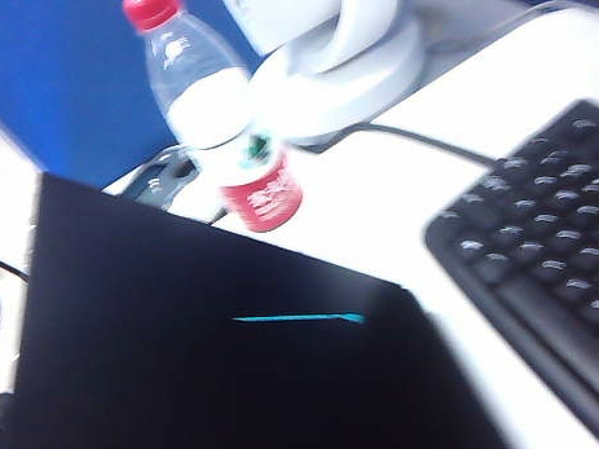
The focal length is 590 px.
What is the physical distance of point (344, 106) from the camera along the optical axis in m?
0.608

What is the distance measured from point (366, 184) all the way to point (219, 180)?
0.432ft

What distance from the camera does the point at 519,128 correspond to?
0.454 meters

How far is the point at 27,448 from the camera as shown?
15.4cm

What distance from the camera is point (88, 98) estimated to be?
70.0 cm

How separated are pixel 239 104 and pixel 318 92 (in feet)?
0.822

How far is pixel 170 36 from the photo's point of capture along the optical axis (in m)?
0.358

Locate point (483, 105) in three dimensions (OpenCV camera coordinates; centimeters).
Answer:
(14.7, -9.5, 48.9)

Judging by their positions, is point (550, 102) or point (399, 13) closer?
point (550, 102)

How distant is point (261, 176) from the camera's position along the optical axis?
414mm

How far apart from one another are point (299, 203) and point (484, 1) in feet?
1.340

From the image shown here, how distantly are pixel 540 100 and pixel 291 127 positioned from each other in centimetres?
24.4

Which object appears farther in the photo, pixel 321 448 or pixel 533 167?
pixel 533 167

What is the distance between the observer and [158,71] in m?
0.369

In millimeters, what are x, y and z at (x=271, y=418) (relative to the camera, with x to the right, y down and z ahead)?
(-11, 74, 222)

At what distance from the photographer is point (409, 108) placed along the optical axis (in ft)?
1.737

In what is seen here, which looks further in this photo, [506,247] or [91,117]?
[91,117]

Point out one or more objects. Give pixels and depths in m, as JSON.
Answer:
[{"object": "lid", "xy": [152, 3], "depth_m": 0.341}]
